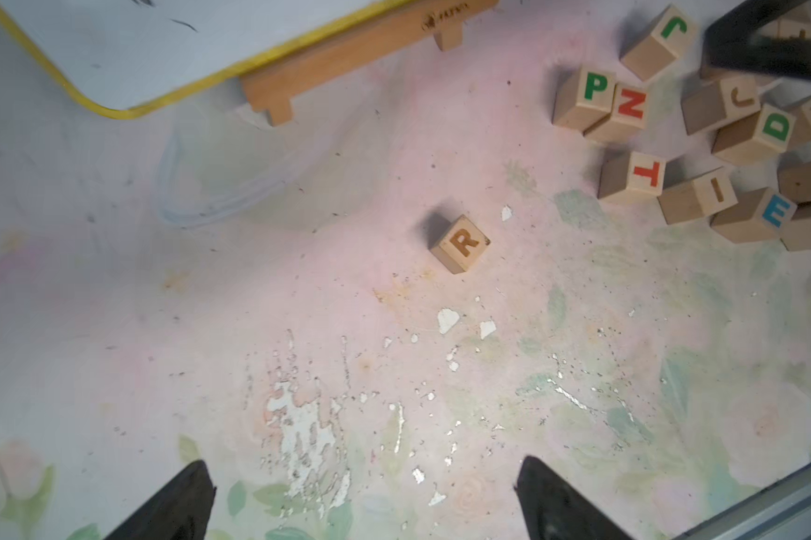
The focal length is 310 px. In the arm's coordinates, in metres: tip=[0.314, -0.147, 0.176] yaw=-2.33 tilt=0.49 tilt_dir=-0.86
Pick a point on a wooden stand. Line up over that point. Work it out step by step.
Wooden stand: pixel (434, 15)
Spot straight below the gripper: (353, 353)
Error right in the picture ≈ 0.055 m
Error up in the picture ≈ 0.221 m
Picture right, in the arm's axes = (cos(yaw), sin(yaw)) = (cos(-2.33), sin(-2.33)) = (-0.688, -0.725)
Picture up, in the arm's axes = (-sin(yaw), cos(yaw)) = (0.725, -0.688)
Move = error right * picture right + error up * picture up = 0.055 * (-0.688, -0.725) + 0.221 * (0.725, -0.688) = (0.122, -0.192) m
Target = tip + move = (0.314, -0.147) + (0.122, -0.192) = (0.436, -0.339) m
Distance to move = sqrt(0.122^2 + (-0.192)^2) = 0.227 m
Lined up already (within 0.02 m)? 0.227 >= 0.02, so no
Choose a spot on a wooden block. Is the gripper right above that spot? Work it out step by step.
Wooden block: pixel (459, 248)
Spot straight below the gripper: (353, 353)
Error right in the picture ≈ 0.081 m
Error up in the picture ≈ 0.079 m
Picture right, in the arm's axes = (cos(yaw), sin(yaw)) = (cos(-2.33), sin(-2.33)) = (-0.688, -0.725)
Picture up, in the arm's axes = (-sin(yaw), cos(yaw)) = (0.725, -0.688)
Move = error right * picture right + error up * picture up = 0.081 * (-0.688, -0.725) + 0.079 * (0.725, -0.688) = (0.002, -0.113) m
Target = tip + move = (0.314, -0.147) + (0.002, -0.113) = (0.316, -0.260) m
Distance to move = sqrt(0.002^2 + (-0.113)^2) = 0.113 m
Lined up (within 0.02 m)? 0.113 >= 0.02, so no
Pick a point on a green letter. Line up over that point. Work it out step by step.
Green letter: pixel (595, 83)
Spot straight below the gripper: (353, 353)
Error right in the picture ≈ 0.184 m
Error up in the picture ≈ 0.195 m
Picture right, in the arm's axes = (cos(yaw), sin(yaw)) = (cos(-2.33), sin(-2.33)) = (-0.688, -0.725)
Picture up, in the arm's axes = (-sin(yaw), cos(yaw)) = (0.725, -0.688)
Move = error right * picture right + error up * picture up = 0.184 * (-0.688, -0.725) + 0.195 * (0.725, -0.688) = (0.015, -0.268) m
Target = tip + move = (0.314, -0.147) + (0.015, -0.268) = (0.329, -0.415) m
Distance to move = sqrt(0.015^2 + (-0.268)^2) = 0.268 m
Lined up already (within 0.02 m)? 0.268 >= 0.02, so no
